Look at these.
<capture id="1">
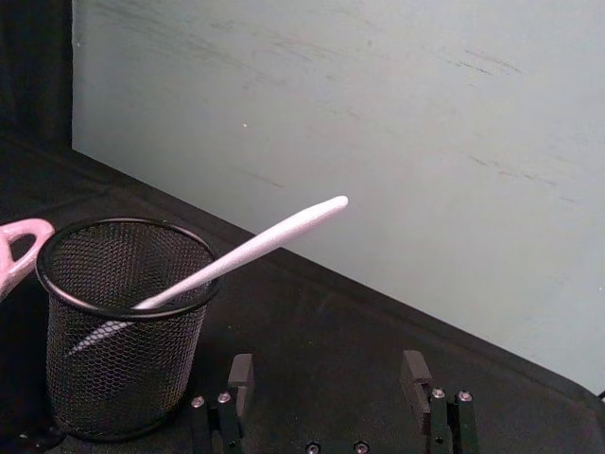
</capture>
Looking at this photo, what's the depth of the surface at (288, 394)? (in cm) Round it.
28 cm

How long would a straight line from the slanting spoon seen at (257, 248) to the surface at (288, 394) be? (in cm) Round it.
15 cm

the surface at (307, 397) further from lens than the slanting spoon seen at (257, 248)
yes

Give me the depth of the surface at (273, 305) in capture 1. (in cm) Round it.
35 cm

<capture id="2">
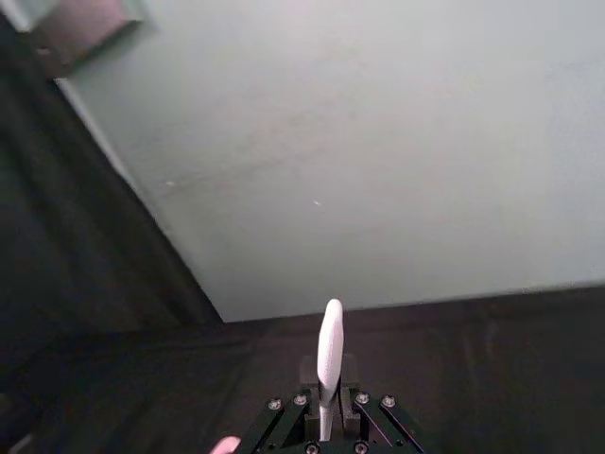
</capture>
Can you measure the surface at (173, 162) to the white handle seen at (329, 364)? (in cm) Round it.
78 cm

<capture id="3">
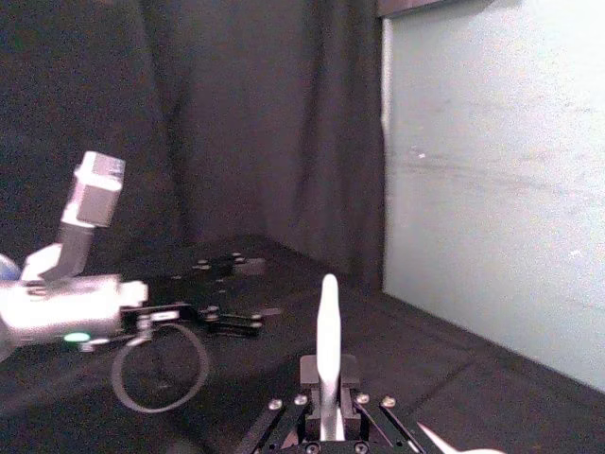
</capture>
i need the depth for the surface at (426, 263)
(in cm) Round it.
90 cm

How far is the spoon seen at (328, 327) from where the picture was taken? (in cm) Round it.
15 cm

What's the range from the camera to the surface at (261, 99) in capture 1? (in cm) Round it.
71 cm

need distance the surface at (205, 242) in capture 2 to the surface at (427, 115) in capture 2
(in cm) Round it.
59 cm

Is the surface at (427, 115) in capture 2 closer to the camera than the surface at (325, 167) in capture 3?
yes

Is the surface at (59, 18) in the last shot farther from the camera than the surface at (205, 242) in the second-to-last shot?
no

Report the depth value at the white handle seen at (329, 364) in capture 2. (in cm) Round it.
14 cm

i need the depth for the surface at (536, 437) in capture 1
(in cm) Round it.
32 cm

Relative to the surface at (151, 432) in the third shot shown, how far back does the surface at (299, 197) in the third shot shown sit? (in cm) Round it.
57 cm

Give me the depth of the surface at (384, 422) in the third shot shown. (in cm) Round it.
12 cm

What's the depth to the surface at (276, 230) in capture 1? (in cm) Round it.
17 cm

